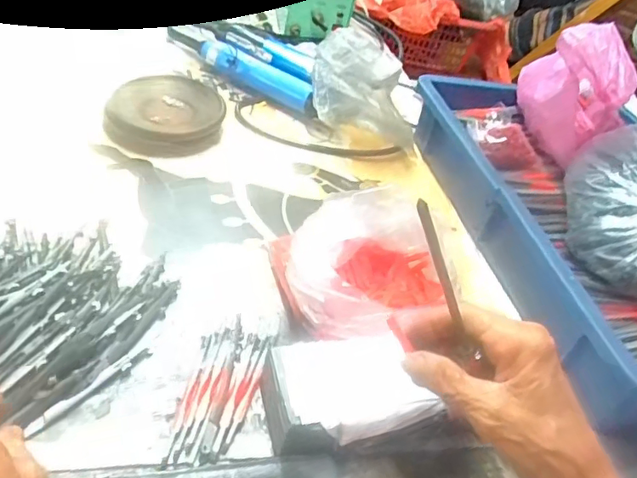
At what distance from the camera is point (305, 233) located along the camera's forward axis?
1.311 feet

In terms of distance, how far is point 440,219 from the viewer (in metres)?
0.575

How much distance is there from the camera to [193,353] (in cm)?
38.4

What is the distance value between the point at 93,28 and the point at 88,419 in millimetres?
552

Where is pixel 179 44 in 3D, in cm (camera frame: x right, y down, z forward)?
(-17.8, -24.9, 69.9)

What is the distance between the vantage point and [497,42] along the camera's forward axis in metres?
1.054

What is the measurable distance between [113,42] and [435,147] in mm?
423

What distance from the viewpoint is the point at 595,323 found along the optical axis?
0.391 m

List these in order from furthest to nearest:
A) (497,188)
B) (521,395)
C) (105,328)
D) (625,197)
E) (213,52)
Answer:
(213,52) > (497,188) > (625,197) > (105,328) > (521,395)

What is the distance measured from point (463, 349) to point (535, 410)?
0.048 m

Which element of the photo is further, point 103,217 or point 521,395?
point 103,217

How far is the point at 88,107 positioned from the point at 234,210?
20.8 cm

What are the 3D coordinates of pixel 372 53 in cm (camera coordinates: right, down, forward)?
(5.8, -20.1, 59.2)

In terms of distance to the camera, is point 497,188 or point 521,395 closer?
point 521,395

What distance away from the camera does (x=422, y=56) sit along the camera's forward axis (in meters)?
1.085

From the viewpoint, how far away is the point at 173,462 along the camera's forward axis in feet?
1.080

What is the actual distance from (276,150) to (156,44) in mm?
243

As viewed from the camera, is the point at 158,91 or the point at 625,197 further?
the point at 158,91

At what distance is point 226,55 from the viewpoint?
2.146 feet

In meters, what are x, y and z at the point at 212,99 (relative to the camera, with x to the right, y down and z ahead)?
(-0.114, -0.149, 0.585)

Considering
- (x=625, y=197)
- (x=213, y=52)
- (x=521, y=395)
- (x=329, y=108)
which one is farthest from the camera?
(x=213, y=52)

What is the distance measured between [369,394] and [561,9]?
1.178 meters

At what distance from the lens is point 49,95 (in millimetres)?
586
